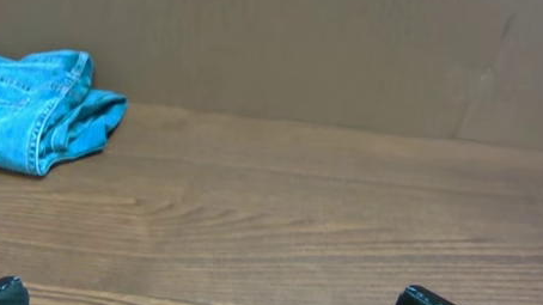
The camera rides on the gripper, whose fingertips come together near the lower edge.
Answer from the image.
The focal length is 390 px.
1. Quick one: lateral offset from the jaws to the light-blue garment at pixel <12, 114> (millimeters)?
231 mm left
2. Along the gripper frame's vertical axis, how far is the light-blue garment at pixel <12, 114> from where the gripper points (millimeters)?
72 mm down
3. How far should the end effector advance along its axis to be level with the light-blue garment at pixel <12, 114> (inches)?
13.7 in
